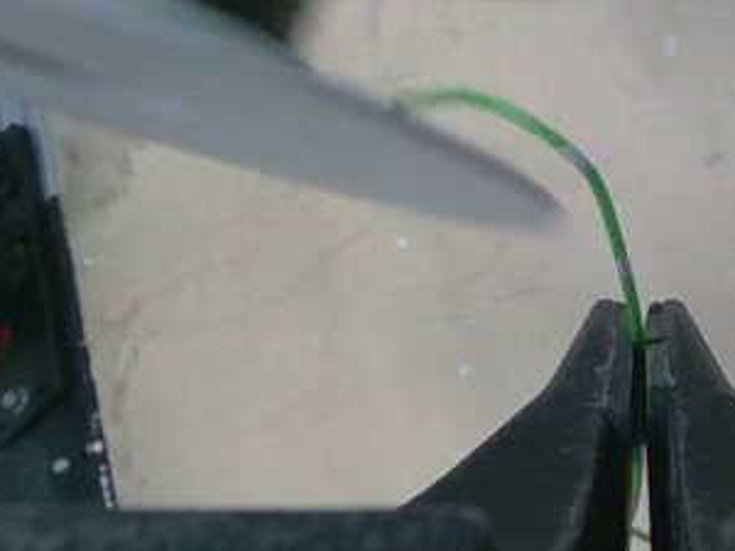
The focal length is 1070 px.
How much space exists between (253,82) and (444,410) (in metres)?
0.32

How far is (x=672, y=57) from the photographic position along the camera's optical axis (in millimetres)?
395

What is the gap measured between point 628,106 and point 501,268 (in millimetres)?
85

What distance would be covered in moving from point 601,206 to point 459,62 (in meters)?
0.11

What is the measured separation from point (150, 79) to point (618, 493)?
10.4 centimetres

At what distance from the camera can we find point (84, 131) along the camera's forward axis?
2.301ft

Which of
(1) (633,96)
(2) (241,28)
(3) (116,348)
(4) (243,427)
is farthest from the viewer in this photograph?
(3) (116,348)

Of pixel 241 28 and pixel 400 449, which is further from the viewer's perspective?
pixel 400 449

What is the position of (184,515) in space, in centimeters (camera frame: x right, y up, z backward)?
(-0.6, -0.8, -3.7)

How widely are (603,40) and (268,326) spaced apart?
22.0 cm

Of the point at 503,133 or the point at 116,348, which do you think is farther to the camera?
the point at 116,348

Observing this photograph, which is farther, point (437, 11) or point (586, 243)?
point (437, 11)

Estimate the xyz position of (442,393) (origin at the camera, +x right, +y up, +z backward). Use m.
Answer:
(0.032, -0.049, -0.453)

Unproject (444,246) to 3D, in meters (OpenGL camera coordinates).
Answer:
(0.034, 0.013, -0.467)

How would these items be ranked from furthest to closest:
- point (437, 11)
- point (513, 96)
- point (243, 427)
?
point (243, 427) > point (437, 11) > point (513, 96)

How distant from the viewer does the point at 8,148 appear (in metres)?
0.74

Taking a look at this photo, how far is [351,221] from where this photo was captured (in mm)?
513

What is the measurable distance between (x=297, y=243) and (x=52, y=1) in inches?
15.64

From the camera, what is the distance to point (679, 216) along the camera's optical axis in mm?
381

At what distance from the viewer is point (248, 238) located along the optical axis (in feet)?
1.86

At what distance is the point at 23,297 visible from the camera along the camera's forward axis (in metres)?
0.69

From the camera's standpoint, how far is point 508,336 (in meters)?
0.43

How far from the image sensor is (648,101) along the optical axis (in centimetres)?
40.0
